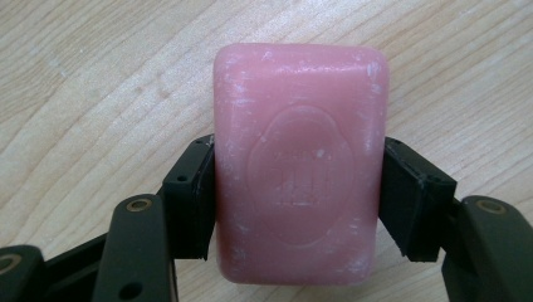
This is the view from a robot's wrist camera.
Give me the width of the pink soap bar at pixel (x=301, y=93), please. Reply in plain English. The pink soap bar at pixel (x=301, y=93) is approximately 4.7 centimeters in width.
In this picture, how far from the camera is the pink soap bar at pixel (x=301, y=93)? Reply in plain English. Relative to the camera, the pink soap bar at pixel (x=301, y=93) sits at a depth of 7.2 centimeters.
